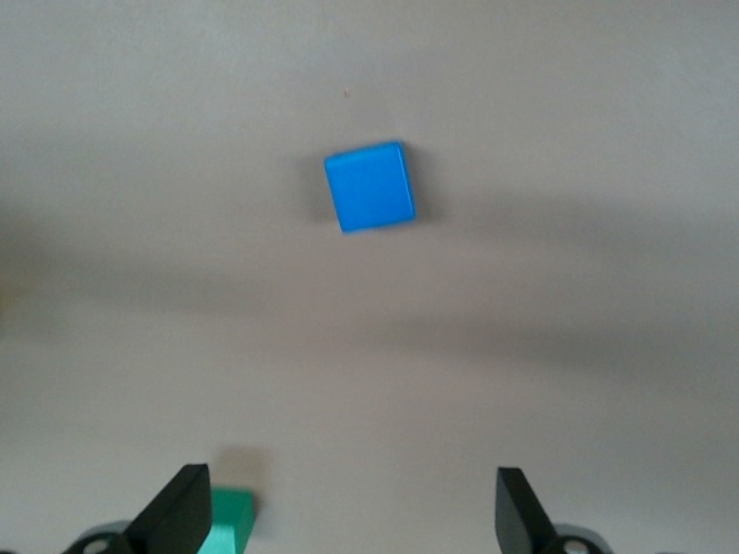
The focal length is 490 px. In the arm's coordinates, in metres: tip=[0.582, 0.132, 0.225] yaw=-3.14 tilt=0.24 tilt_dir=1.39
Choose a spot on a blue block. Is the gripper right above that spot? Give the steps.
Blue block: at (369, 181)
Spot straight below the gripper: (386, 275)
Gap right in the image ~ -0.008 m
Gap up in the image ~ 0.079 m
Image right, in the arm's axes = (cos(yaw), sin(yaw)) = (cos(-3.14), sin(-3.14)) = (-1.000, -0.002)
Image up, in the arm's axes = (-sin(yaw), cos(yaw)) = (0.002, -1.000)
Move = gap right * image right + gap up * image up = -0.008 * (-1.000, -0.002) + 0.079 * (0.002, -1.000) = (0.008, -0.079) m
Goal = tip + move = (0.582, 0.132) + (0.008, -0.079) = (0.590, 0.053) m
Length of the move = sqrt(0.008**2 + (-0.079)**2) = 0.079 m
Lined up (within 0.02 m)? 0.079 >= 0.02, so no
